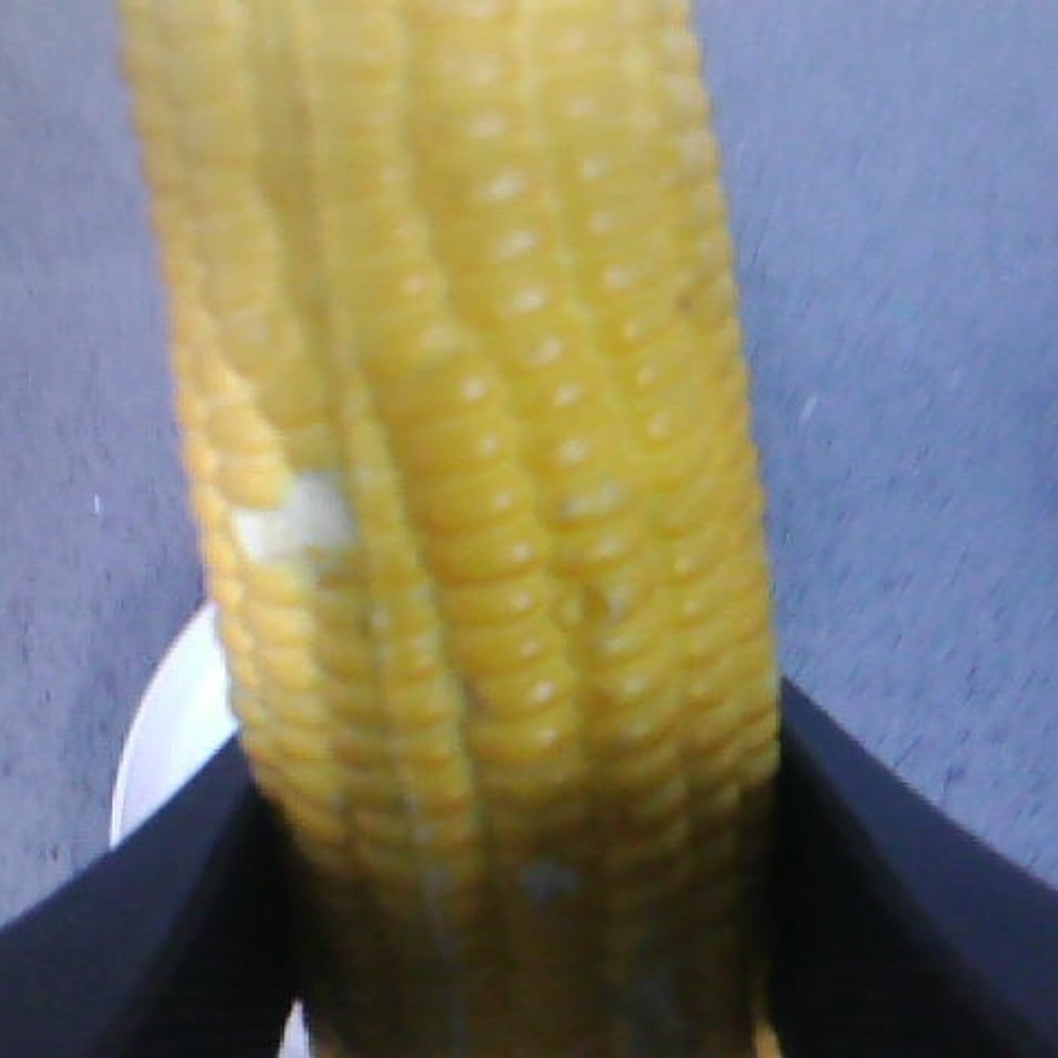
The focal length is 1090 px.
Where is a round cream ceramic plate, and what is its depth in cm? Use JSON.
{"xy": [184, 721], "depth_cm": 34.2}
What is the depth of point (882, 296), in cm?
39.9
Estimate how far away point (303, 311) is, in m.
0.079
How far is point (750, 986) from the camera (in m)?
0.102
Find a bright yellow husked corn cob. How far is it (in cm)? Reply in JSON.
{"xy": [463, 408], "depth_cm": 8.0}
